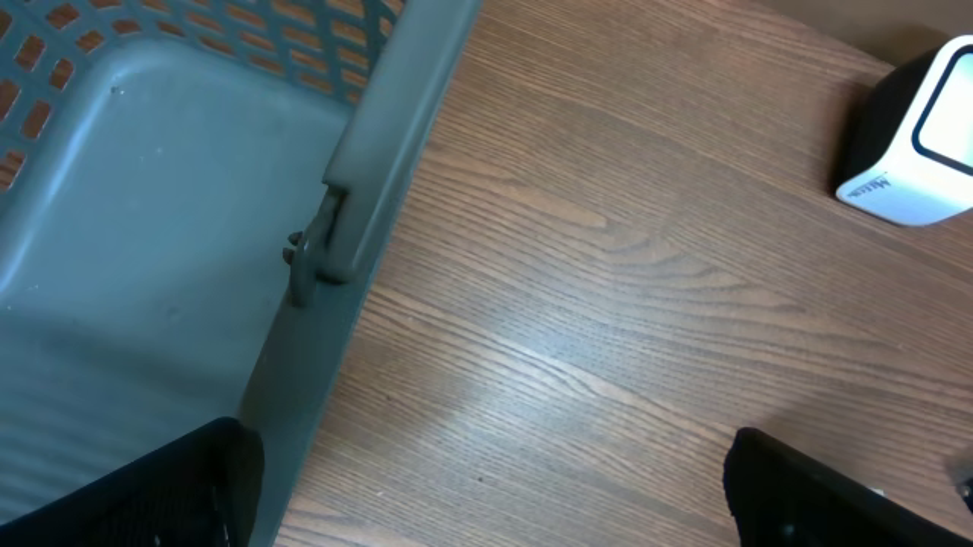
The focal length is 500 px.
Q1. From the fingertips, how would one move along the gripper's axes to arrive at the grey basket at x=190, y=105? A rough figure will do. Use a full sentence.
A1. The gripper-frame move from the fingertips to the grey basket is 230 millimeters to the left, 24 millimeters up and 326 millimeters forward.

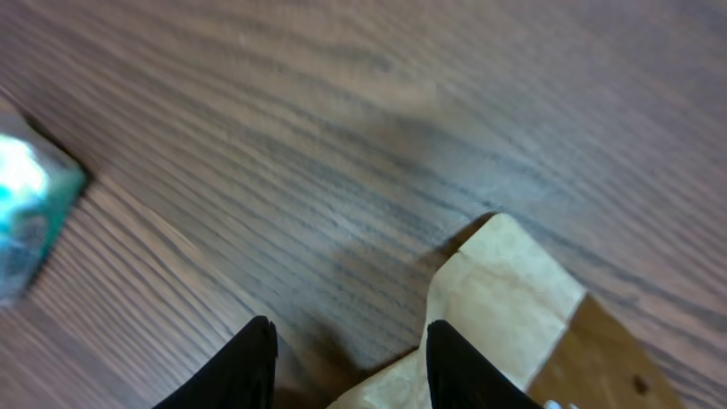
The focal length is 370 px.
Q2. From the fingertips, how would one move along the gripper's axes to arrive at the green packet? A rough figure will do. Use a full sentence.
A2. The gripper-frame move from the fingertips to the green packet is 128 millimeters to the left, 20 millimeters up and 64 millimeters forward.

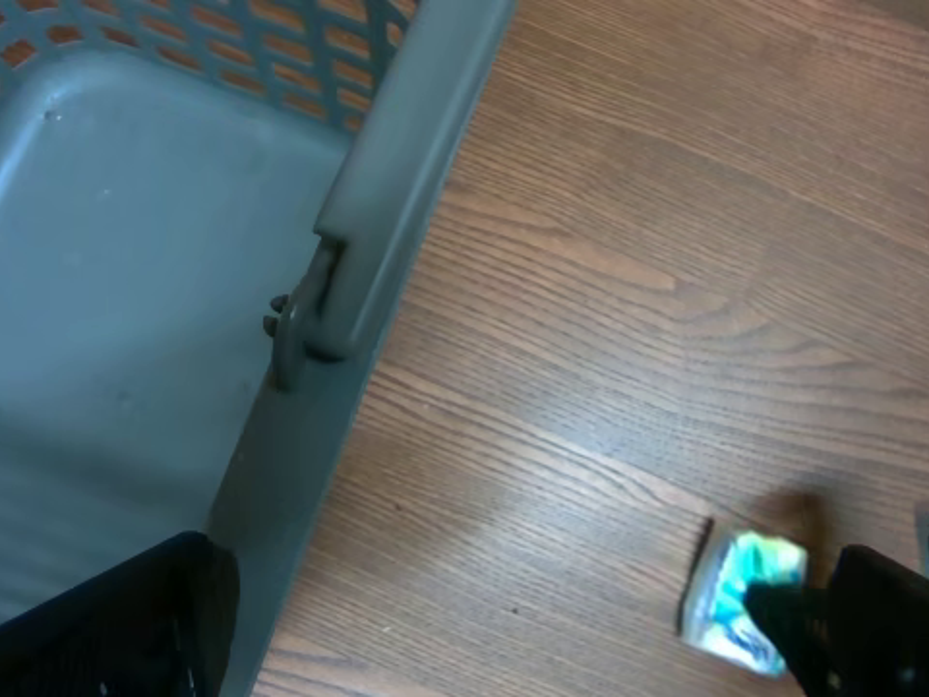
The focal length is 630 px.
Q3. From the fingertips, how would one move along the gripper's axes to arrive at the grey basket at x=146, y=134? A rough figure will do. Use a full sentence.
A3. The gripper-frame move from the fingertips to the grey basket is 230 millimeters to the left, 24 millimeters up and 326 millimeters forward.

